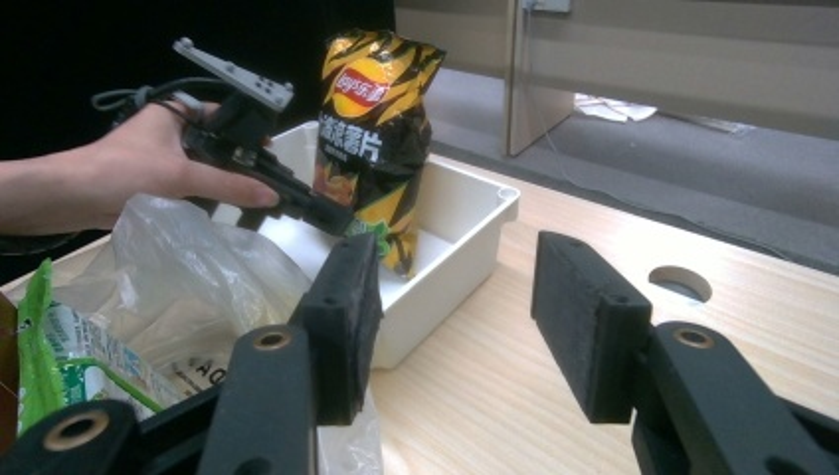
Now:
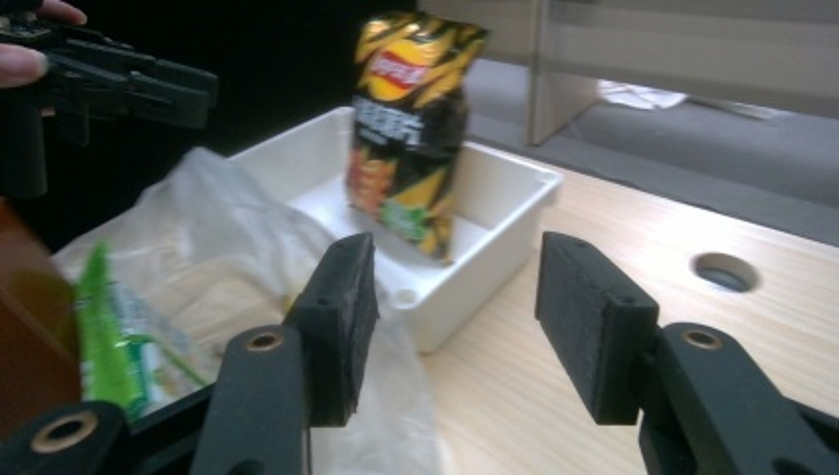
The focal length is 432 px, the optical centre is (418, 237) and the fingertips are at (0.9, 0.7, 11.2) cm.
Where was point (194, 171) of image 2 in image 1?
[135, 216]
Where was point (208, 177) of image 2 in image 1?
[149, 220]
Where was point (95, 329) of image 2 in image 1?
[33, 354]
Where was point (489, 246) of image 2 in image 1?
[451, 260]
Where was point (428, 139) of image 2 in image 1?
[388, 156]
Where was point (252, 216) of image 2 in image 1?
[194, 254]
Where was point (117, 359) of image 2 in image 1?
[53, 385]
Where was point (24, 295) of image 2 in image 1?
out of view
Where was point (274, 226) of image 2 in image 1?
[218, 262]
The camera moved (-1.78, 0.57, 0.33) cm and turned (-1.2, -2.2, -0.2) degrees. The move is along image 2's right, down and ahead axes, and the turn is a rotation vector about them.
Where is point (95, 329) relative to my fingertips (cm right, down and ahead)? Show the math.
In image 1: (33, 354)
Lens distortion: small
Corrected for the turn = (33, 354) rotated by (1.2, 2.2, 0.2) degrees = (63, 339)
Disparity in x = 63 - 95 = -32 px
Pixels from centre = 63 - 418 = -355 px
Depth = (focal length · move right - pixels from centre · move ahead) / disparity = (432 · (-1.78) - (-355) · 0.33) / (-32) = (-768.96 - (-117.15)) / (-32) = -651.81 / (-32) = 20.4 cm
Right of the camera ≈ -15.4 cm
Down from the camera ≈ 4.4 cm
Offset = (right, down, depth) - fingertips = (-15.4, 4.4, 20.4) - (0.9, 0.7, 11.2) = (-16.3, 3.7, 9.2) cm
Between the fingers? no
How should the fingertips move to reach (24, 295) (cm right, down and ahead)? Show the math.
In image 1: out of view, so can't triangulate
Depth by eye ≈ 18.2 cm
Right of the camera ≈ -16.8 cm
Down from the camera ≈ 2.5 cm
Offset = (right, down, depth) - fingertips = (-16.8, 2.5, 18.2) - (0.9, 0.7, 11.2) = (-17.7, 1.8, 7.0) cm
Between the fingers? no
